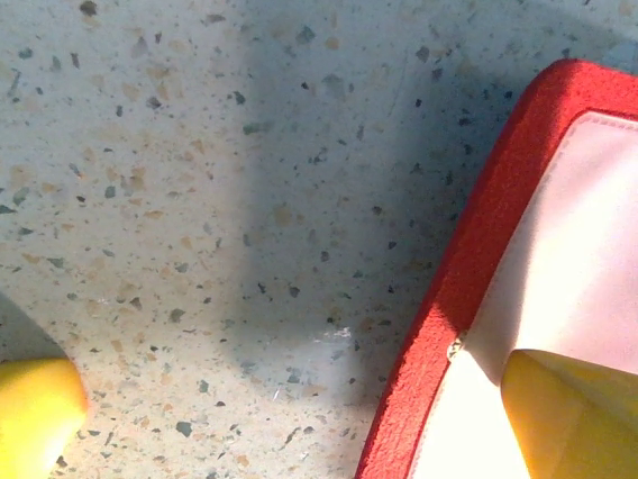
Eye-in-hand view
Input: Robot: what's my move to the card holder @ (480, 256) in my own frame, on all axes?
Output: Right 3.7 cm, up 2.7 cm and forward 0.3 cm
